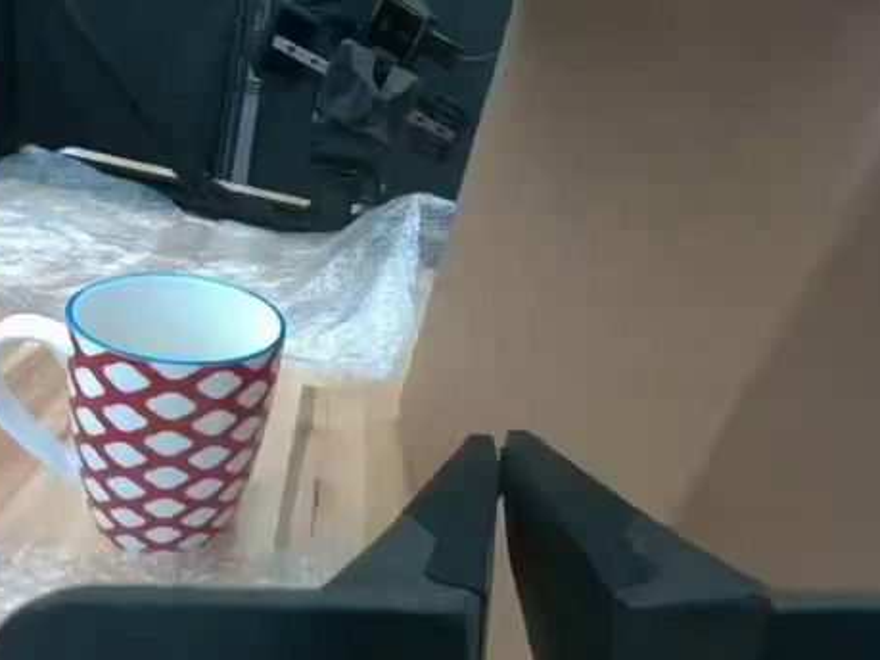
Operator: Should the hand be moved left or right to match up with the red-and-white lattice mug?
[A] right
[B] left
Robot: [B]
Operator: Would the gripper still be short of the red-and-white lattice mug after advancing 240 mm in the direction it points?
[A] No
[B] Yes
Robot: [A]
